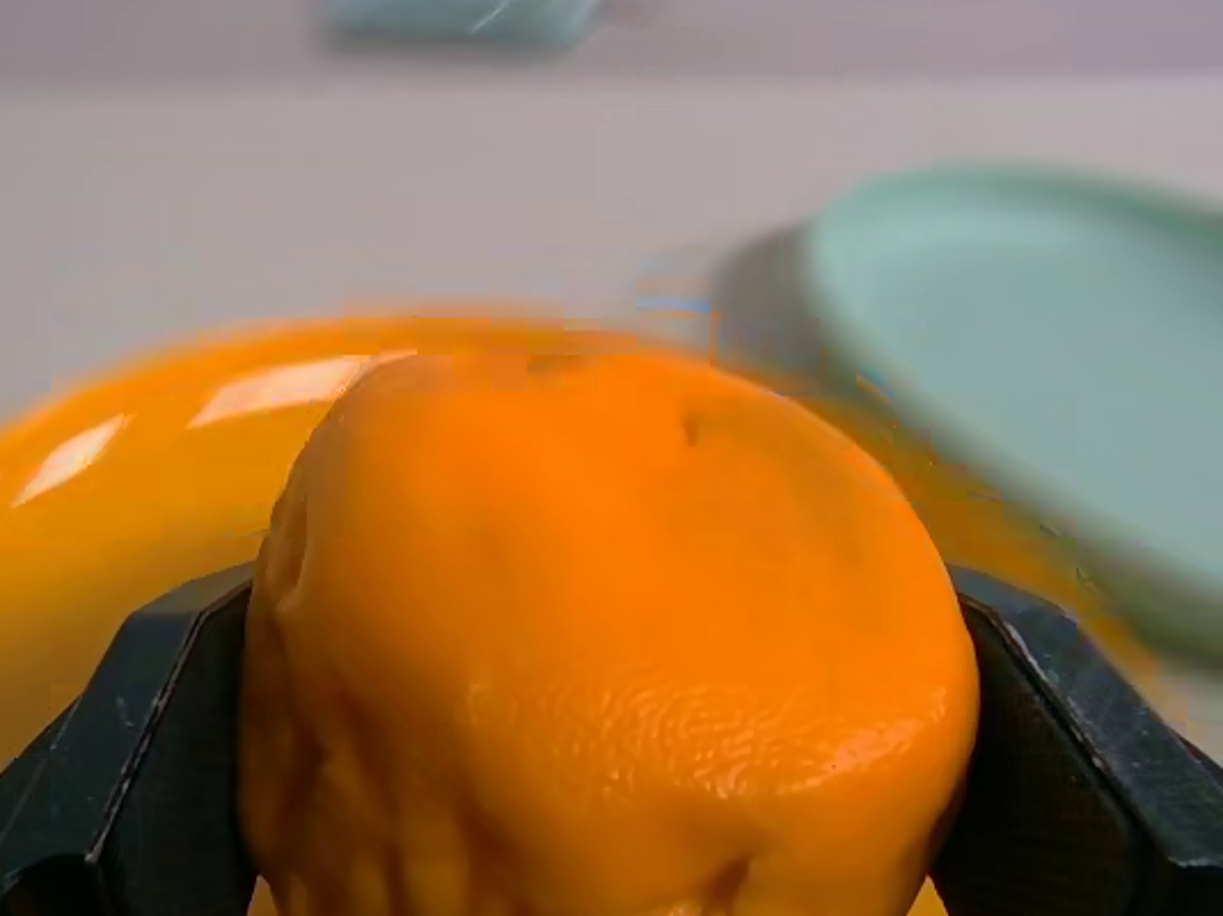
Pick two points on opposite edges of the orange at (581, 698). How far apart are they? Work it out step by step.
Actual span ≈ 6.0 cm
Edges: (243, 698), (976, 698)
Span in pixels = 976 − 243 = 733 px
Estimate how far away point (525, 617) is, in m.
0.064
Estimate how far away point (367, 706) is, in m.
0.065
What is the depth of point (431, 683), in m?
0.063
